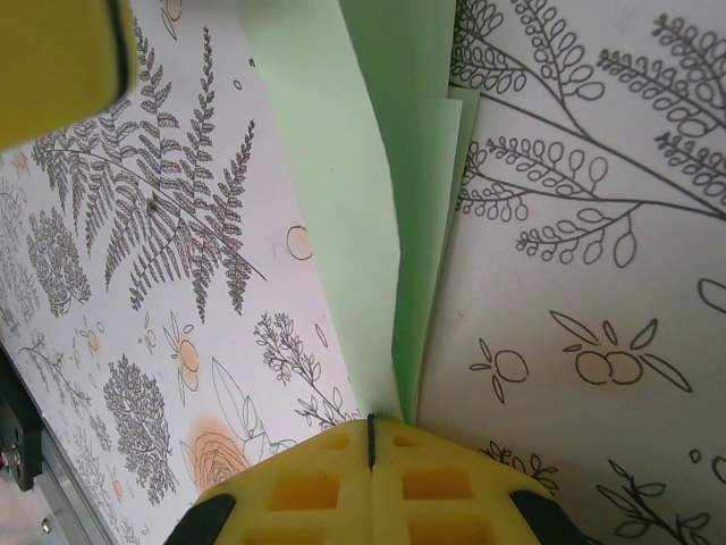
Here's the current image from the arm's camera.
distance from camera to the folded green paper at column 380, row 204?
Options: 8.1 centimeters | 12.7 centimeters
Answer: 8.1 centimeters
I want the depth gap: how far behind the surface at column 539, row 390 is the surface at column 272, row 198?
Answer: 3.2 centimeters
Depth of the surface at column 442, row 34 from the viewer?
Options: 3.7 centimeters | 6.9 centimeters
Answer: 6.9 centimeters
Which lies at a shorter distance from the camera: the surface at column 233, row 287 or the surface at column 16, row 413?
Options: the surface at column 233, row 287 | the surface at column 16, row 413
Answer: the surface at column 233, row 287
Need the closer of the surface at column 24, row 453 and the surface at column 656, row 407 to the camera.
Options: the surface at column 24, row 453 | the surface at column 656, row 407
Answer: the surface at column 656, row 407
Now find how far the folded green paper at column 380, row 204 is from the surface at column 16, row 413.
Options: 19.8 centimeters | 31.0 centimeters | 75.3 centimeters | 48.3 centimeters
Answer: 31.0 centimeters
